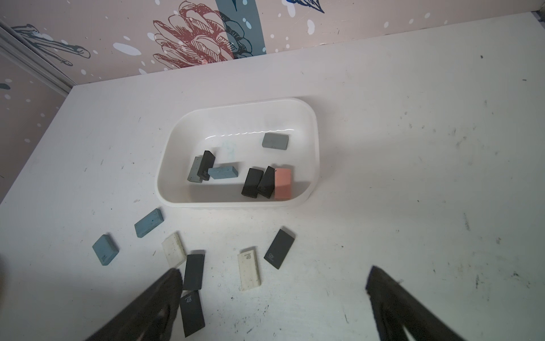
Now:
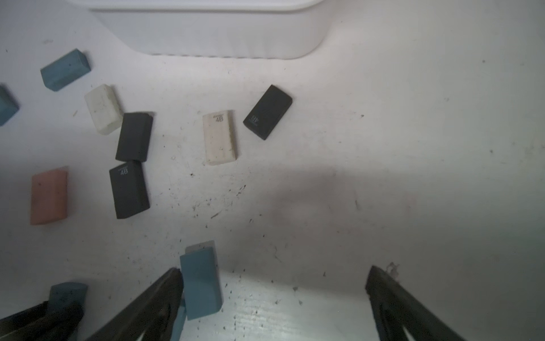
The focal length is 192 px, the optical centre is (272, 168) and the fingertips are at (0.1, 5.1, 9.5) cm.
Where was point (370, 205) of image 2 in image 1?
[355, 318]
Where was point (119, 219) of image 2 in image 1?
[186, 337]
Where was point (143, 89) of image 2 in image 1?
[197, 233]
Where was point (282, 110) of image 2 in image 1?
[288, 246]
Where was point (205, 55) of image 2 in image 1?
[236, 207]
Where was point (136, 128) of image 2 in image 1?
[195, 267]
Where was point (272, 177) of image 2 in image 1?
[286, 298]
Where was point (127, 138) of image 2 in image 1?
[189, 274]
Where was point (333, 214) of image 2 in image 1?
[330, 327]
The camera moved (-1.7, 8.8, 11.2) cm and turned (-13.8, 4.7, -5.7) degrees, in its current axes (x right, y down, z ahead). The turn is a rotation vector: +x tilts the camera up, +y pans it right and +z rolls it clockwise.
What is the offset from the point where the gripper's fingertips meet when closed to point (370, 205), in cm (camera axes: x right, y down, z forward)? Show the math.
Match in image 1: (355, 318)
Lens distortion: small
Corrected for the turn = (355, 318) rotated by (13.8, -4.7, 5.7) degrees = (316, 257)
Disparity in x = 316 - 370 = -54 px
Pixels from centre = 316 - 272 = 44 px
Depth = (focal length * move right - pixels from centre * move ahead) / disparity = (192 * (-1.7) - 44 * 11.2) / (-54) = (-326.4 - 492.8) / (-54) = -819.2 / (-54) = 15.2 cm
Right of the camera ≈ 7.7 cm
Down from the camera ≈ 2.7 cm
Offset = (right, down, depth) - fingertips = (7.7, 2.7, 15.2) - (0.1, 5.1, 9.5) = (7.6, -2.4, 5.7) cm
Between the fingers? no
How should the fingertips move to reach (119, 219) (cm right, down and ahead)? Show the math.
Match in image 1: (186, 337)
Lens distortion: small
Corrected for the turn = (186, 337) rotated by (13.8, -4.7, 5.7) degrees = (169, 265)
Disparity in x = 169 - 119 = 50 px
Pixels from centre = 169 - 272 = -103 px
Depth = (focal length * move right - pixels from centre * move ahead) / disparity = (192 * (-1.7) - (-103) * 11.2) / 50 = (-326.4 - (-1153.6)) / 50 = 827.2 / 50 = 16.5 cm
Right of the camera ≈ -13.3 cm
Down from the camera ≈ 4.1 cm
Offset = (right, down, depth) - fingertips = (-13.3, 4.1, 16.5) - (0.1, 5.1, 9.5) = (-13.4, -1.0, 7.0) cm
Between the fingers? no
